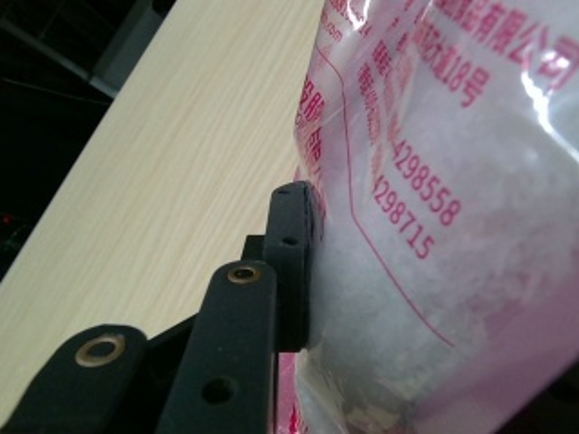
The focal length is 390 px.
The estimated depth of point [210, 391] from the camera is 52mm.
Point [152, 382] is at a depth of 63mm.
Measured from the camera, point [122, 161] is 372mm away.
Measured from the camera, the closer of point [85, 201] and point [218, 306] is point [218, 306].
The distance of point [218, 306] from point [37, 122] is about 1707mm.
